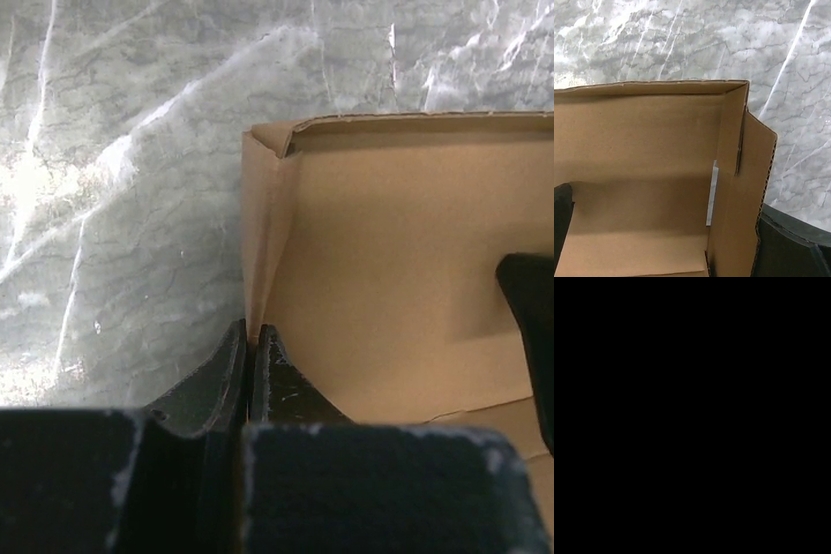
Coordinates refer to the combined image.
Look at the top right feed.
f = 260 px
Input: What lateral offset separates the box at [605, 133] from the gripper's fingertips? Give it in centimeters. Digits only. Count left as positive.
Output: 2.4
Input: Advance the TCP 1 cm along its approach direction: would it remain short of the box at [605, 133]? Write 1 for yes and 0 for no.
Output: 1
